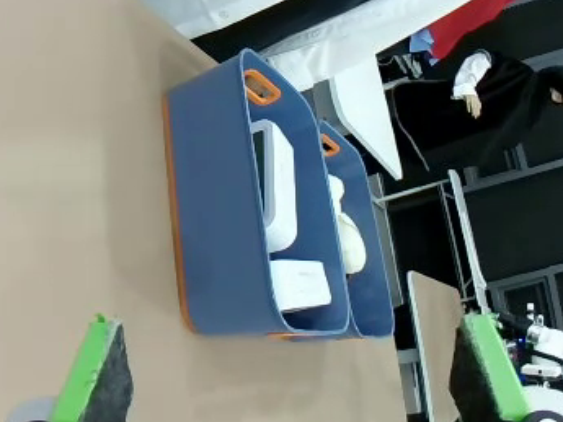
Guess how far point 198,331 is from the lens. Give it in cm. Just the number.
52.4
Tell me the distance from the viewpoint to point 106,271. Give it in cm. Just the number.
44.1
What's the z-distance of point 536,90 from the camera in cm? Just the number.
286.9
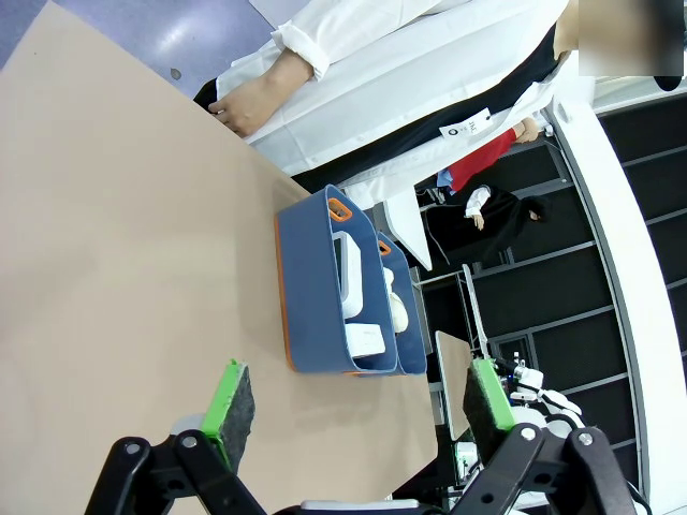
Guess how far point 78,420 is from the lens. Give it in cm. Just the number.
22.9
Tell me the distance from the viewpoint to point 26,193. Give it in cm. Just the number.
23.2
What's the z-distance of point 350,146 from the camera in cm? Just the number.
67.9
